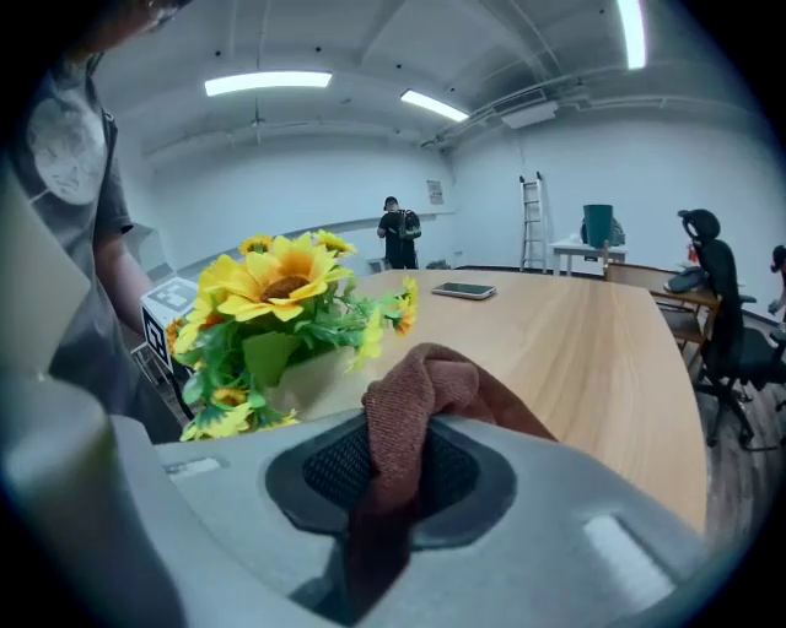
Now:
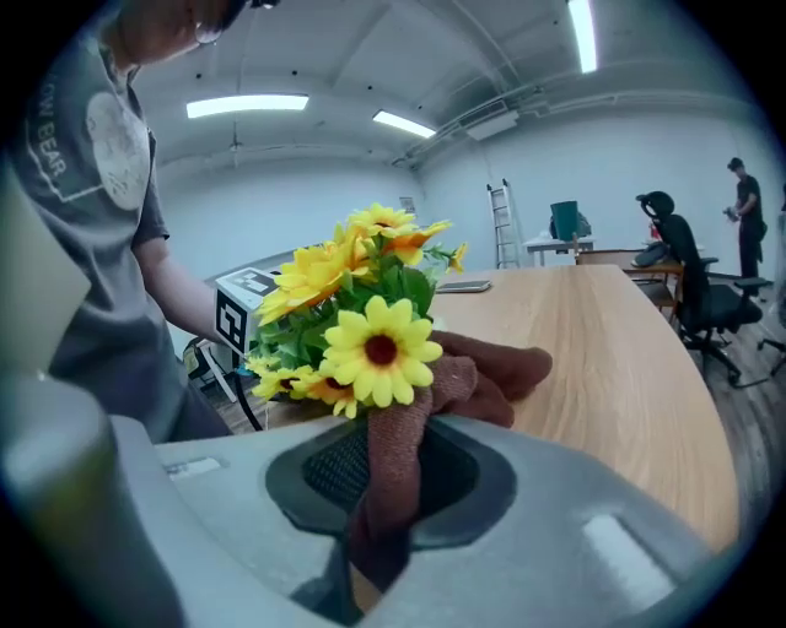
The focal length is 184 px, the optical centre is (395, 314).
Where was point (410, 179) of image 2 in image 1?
[440, 163]
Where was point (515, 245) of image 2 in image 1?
[543, 244]
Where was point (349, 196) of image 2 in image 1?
[373, 177]
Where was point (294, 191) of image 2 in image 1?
[317, 170]
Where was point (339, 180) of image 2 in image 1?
[364, 160]
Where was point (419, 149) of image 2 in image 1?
[450, 132]
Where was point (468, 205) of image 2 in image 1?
[498, 195]
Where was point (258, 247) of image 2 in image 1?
[278, 223]
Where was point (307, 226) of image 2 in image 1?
[328, 205]
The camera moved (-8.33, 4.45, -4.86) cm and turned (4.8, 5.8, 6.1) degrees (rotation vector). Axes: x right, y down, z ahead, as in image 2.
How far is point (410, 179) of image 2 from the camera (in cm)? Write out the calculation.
In image 1: (440, 163)
Lens distortion: too large to triangulate
Depth ≈ 401.7 cm
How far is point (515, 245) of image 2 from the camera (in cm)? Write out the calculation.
In image 1: (543, 244)
Lens distortion: too large to triangulate
Depth ≈ 327.5 cm
